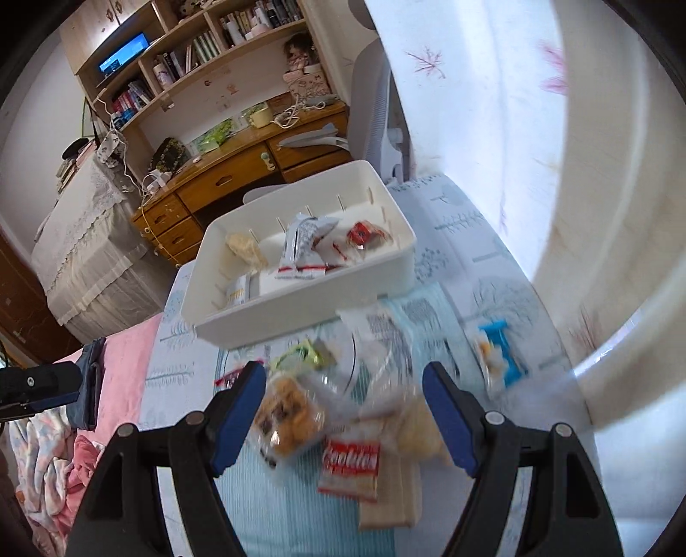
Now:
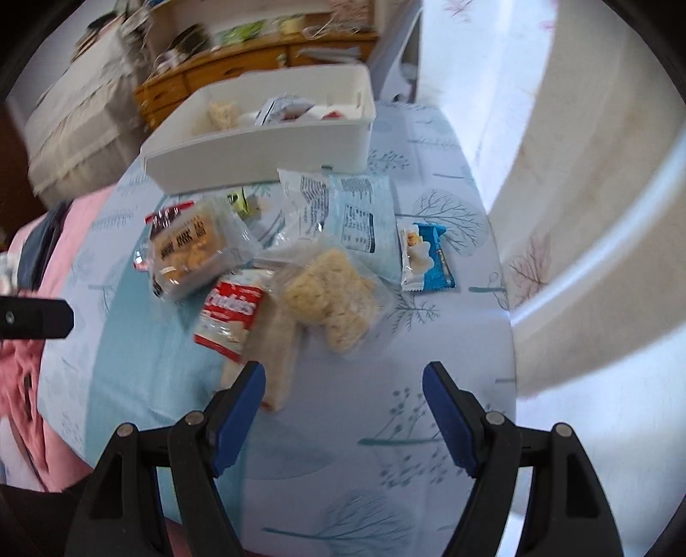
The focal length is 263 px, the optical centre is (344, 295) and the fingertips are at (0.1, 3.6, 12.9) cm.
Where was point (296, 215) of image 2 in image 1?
[378, 363]
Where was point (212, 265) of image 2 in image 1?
[318, 431]
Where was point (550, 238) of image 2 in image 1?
[598, 313]
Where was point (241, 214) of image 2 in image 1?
[317, 367]
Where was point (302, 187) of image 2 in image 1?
[373, 331]
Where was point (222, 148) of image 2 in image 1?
[275, 308]
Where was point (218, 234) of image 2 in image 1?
[314, 404]
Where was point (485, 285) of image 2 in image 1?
[549, 357]
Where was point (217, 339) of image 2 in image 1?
[348, 490]
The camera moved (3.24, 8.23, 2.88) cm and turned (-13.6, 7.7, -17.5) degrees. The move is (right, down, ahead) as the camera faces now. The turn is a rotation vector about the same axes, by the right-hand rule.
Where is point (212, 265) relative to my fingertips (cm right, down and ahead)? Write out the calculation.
Same point in image 1: (318, 431)
Lens distortion: too large to triangulate
Depth by eye ≈ 20.4 cm
Right of the camera ≈ -11.3 cm
Down from the camera ≈ -2.6 cm
Offset = (right, down, depth) − fingertips = (-11.3, -2.6, 20.4) − (0.1, 3.6, 12.9) = (-11.4, -6.2, 7.5) cm
Would the fingertips close on that exact spot? no
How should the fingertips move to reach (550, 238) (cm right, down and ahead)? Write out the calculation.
Same point in image 1: (598, 313)
Lens distortion: too large to triangulate
Depth by eye ≈ 15.1 cm
Right of the camera ≈ 15.7 cm
Down from the camera ≈ -4.3 cm
Offset = (right, down, depth) − fingertips = (15.7, -4.3, 15.1) − (0.1, 3.6, 12.9) = (15.6, -7.9, 2.2) cm
Would the fingertips close on that exact spot? no
